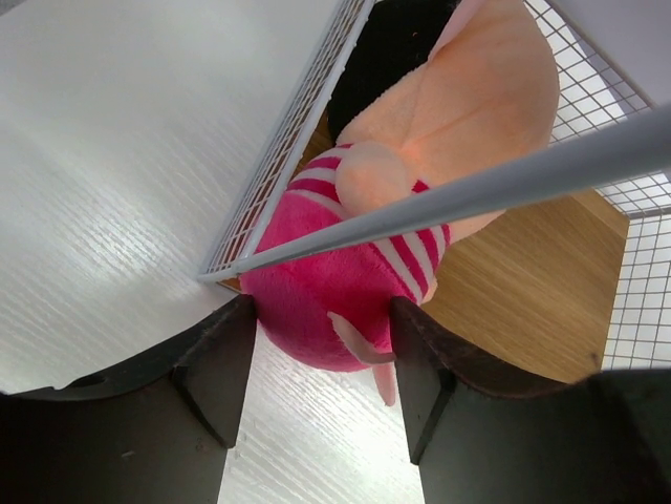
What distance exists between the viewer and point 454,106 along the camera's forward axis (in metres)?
0.143

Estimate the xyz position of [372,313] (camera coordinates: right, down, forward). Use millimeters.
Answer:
(11, 18, 137)

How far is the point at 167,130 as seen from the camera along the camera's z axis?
20.0 centimetres

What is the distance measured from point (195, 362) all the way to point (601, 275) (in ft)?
1.089

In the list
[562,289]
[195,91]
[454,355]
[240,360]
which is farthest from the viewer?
[562,289]

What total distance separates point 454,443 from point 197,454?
5.6cm

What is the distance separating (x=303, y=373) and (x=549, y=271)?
7.66 inches

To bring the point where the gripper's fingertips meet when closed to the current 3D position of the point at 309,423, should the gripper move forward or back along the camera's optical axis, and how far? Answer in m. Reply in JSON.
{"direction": "forward", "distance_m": 0.070}

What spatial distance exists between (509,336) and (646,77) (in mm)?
253

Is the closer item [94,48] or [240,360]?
[240,360]

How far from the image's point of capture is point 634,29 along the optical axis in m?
0.320

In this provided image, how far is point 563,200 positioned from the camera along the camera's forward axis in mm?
309

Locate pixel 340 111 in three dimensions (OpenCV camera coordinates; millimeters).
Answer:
(1, -83, 232)

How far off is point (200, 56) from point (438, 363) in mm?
200

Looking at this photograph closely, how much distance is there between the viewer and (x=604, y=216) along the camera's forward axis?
0.329 m

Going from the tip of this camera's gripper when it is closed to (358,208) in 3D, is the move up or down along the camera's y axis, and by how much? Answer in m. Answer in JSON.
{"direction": "up", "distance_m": 0.032}

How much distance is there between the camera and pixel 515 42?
5.42 inches

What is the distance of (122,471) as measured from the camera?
6.2cm

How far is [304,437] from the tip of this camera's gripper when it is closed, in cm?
10.5

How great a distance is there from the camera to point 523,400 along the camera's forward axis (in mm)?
44

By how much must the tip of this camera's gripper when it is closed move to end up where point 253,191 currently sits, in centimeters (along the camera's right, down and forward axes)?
(-3.7, -4.9, 5.6)

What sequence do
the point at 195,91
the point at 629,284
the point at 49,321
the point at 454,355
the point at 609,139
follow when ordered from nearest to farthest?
the point at 609,139
the point at 454,355
the point at 49,321
the point at 195,91
the point at 629,284

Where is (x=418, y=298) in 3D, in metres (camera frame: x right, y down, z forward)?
(0.029, 0.014, 0.146)

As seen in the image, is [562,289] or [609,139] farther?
[562,289]

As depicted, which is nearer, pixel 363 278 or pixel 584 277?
pixel 363 278

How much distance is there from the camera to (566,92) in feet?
1.062

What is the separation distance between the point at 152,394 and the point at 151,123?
166mm
